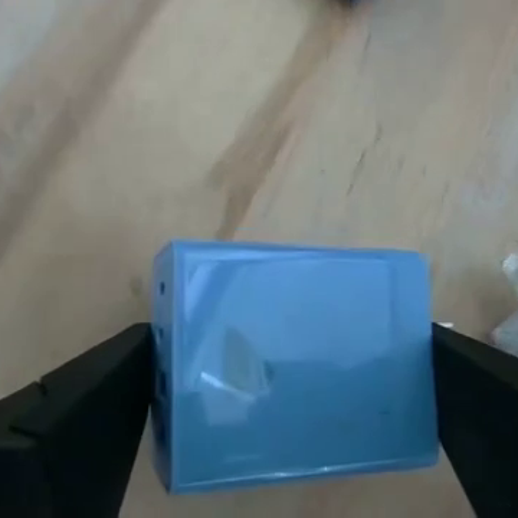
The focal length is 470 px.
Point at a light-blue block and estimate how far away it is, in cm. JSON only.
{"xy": [285, 359], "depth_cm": 8.2}
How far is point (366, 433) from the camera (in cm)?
8.4
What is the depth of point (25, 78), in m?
0.12
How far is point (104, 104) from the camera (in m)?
0.12
